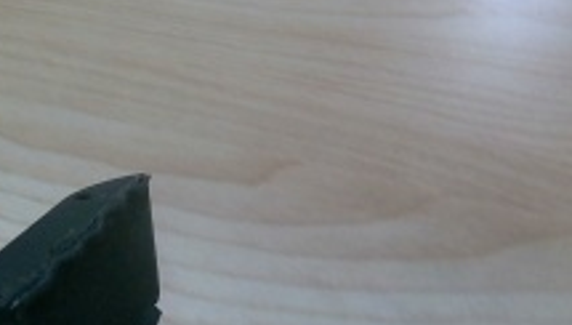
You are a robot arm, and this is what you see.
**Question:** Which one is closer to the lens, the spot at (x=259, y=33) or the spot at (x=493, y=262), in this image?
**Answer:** The spot at (x=493, y=262) is closest.

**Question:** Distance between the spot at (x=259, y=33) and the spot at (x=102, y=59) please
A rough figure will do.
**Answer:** Just about 64 mm.

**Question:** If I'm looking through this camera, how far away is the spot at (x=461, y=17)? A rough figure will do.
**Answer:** The camera is 246 mm from the spot at (x=461, y=17).

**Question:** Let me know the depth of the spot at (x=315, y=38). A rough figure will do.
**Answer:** About 244 mm.

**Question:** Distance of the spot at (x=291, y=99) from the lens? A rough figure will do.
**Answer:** 225 mm, roughly.

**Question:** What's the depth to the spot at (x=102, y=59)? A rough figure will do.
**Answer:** It's 244 mm away.

